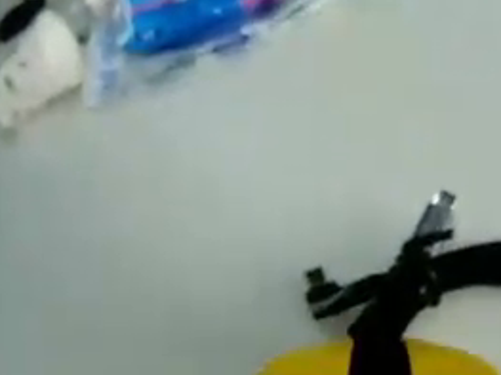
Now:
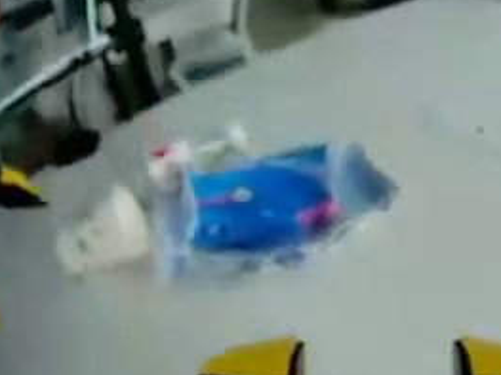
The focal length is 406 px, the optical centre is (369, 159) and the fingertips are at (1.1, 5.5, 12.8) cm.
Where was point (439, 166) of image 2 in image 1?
out of view
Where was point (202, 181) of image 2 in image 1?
out of view
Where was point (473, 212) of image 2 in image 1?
out of view
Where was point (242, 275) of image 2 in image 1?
[176, 71]
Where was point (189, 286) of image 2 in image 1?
[121, 99]
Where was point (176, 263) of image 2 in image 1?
[106, 78]
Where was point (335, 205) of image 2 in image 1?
out of view
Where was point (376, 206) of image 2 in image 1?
out of view
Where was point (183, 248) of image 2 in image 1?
[115, 61]
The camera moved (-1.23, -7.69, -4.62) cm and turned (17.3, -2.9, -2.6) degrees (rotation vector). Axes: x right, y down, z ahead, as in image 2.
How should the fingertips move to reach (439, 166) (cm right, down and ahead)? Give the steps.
In image 1: out of view, so can't triangulate
Depth ≈ 38.6 cm
Right of the camera = (x − centre x) × depth ÷ focal length = (439 − 369) × 38.6 ÷ 406 = 6.7 cm
Down from the camera = (y − centre y) × depth ÷ focal length = (166 − 159) × 38.6 ÷ 406 = 0.7 cm
Offset = (right, down, depth) − fingertips = (6.7, 0.7, 38.6) − (1.1, 5.5, 12.8) = (5.6, -4.8, 25.8) cm
Between the fingers? no
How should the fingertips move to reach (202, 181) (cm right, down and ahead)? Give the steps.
In image 1: out of view, so can't triangulate
Depth ≈ 33.6 cm
Right of the camera ≈ -14.7 cm
Down from the camera ≈ 2.0 cm
Offset = (right, down, depth) − fingertips = (-14.7, 2.0, 33.6) − (1.1, 5.5, 12.8) = (-15.8, -3.5, 20.8) cm
Between the fingers? no
